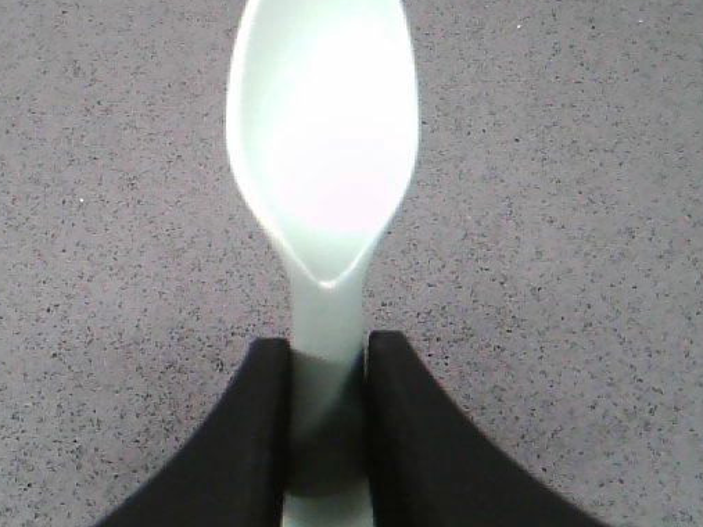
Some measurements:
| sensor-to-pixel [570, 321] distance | 429 mm |
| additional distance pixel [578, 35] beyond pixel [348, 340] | 389 mm |
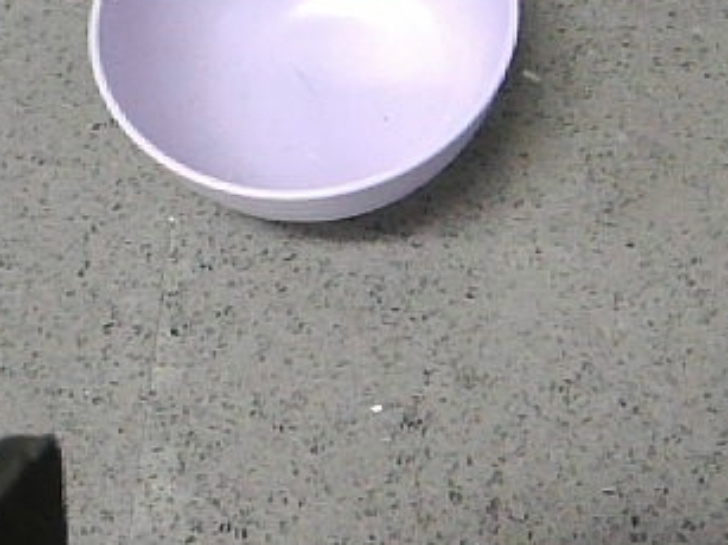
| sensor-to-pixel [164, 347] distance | 387 mm |
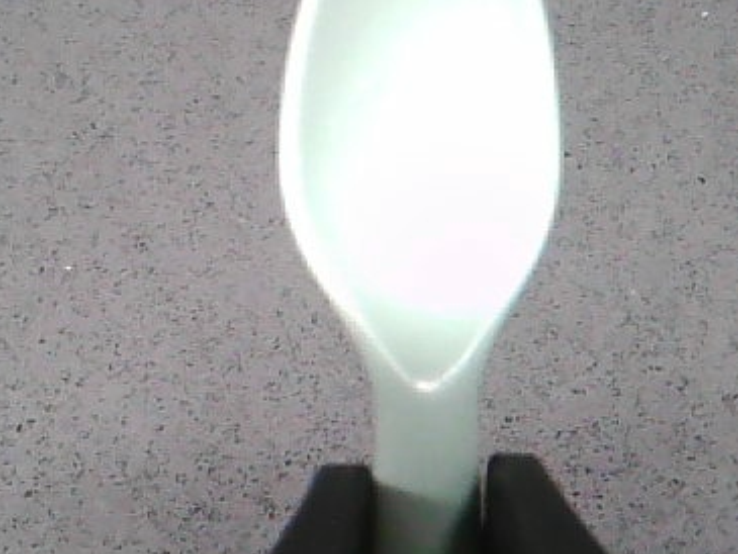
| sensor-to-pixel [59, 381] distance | 436 mm |
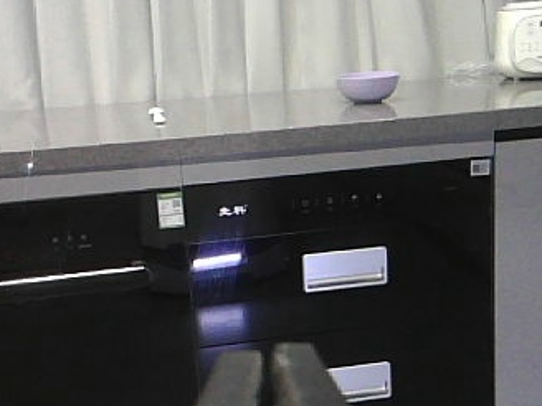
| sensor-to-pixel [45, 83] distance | 1970 mm |
